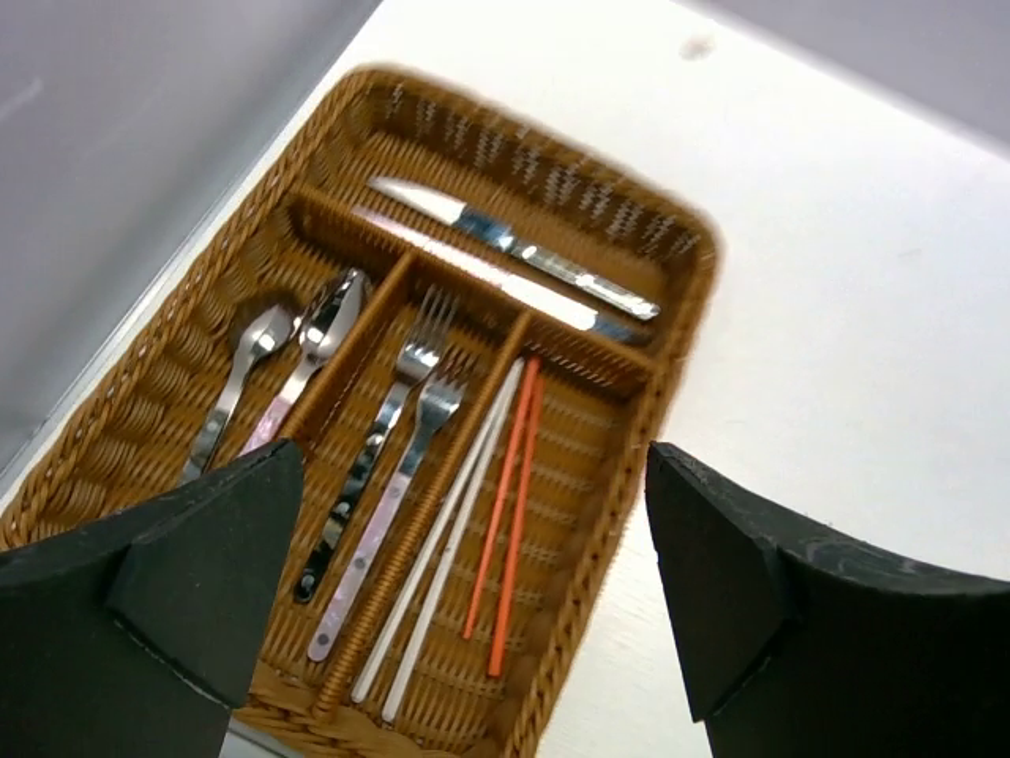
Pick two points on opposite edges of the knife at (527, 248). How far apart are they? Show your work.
True span ≈ 22.8 cm
Edges: (382, 177), (657, 312)
Apparent span = sqrt((657 - 382)^2 + (312 - 177)^2) = 306 px
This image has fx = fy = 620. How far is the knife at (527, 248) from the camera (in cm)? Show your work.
Depth = focal length * true span / apparent span = 620 * 22.8 / 306 = 46.2 cm
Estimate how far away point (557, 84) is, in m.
0.531
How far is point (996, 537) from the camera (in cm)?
44.9
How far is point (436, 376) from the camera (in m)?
0.411
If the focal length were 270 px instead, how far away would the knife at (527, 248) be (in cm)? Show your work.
Depth = focal length * true span / apparent span = 270 * 22.8 / 306 = 20.1 cm
